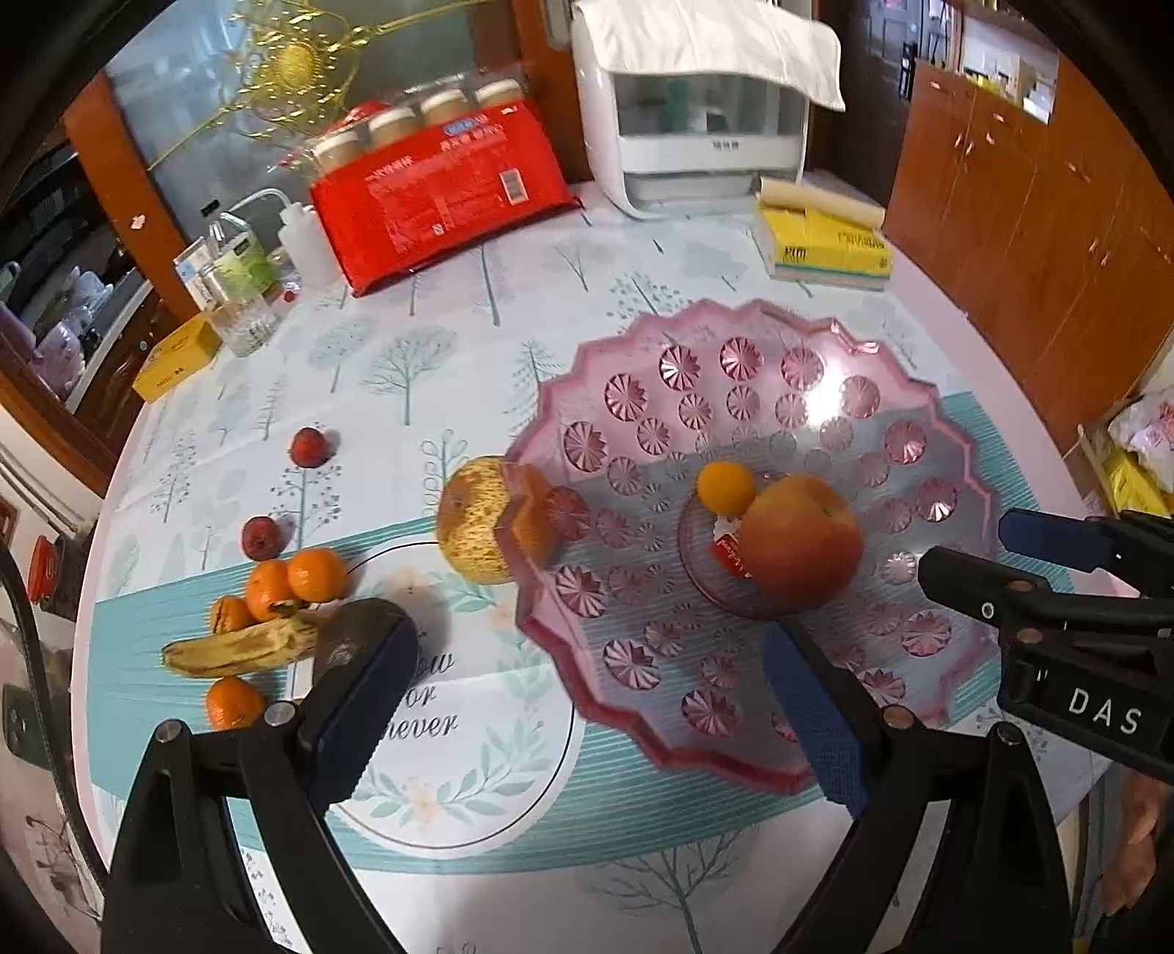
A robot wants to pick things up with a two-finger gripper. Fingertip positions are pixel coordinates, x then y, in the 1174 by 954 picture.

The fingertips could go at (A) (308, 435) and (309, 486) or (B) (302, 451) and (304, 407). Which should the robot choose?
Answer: A

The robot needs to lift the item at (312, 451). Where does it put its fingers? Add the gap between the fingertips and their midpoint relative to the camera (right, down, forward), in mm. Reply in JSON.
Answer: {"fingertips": [[289, 489], [340, 423]], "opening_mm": 72, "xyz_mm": [-223, -34, 326]}

